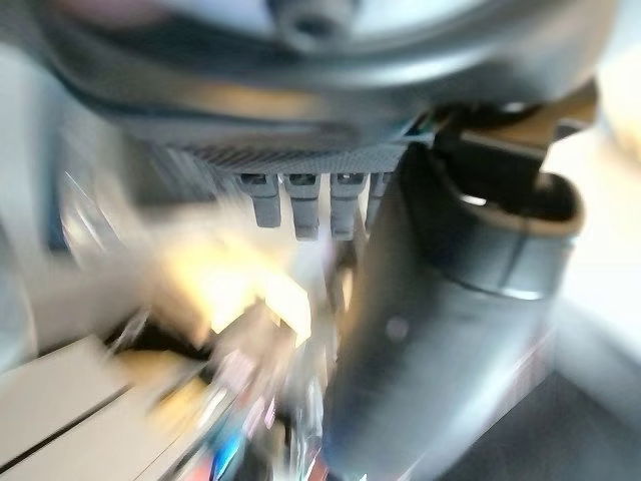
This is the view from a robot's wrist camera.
<question>How far is the surface at column 445, row 393 from me, looking through this camera?</question>
<answer>The surface at column 445, row 393 sits about 7.0cm away.</answer>
<question>Give me the range from the camera to the surface at column 205, row 143.</question>
<answer>6.4cm, roughly.</answer>
<question>What is the Euclidean distance between the surface at column 495, row 390 and the surface at column 248, row 66?</question>
<answer>7.8cm or so.</answer>
<question>Am I right that the surface at column 439, row 416 is closer to the camera than the surface at column 77, row 88, or not? Return a boolean.</question>
<answer>false</answer>
<question>distance from the surface at column 407, row 205 to the surface at column 439, row 416?</question>
<answer>Around 5.4cm, point to point.</answer>
<question>Tell me if the surface at column 407, row 205 is nearer to the camera than 8.7cm. Return a boolean.</question>
<answer>true</answer>
<question>In terms of distance from the camera, by what margin does the surface at column 495, row 390 exceed the surface at column 248, row 66?</question>
<answer>2.1cm more distance.</answer>
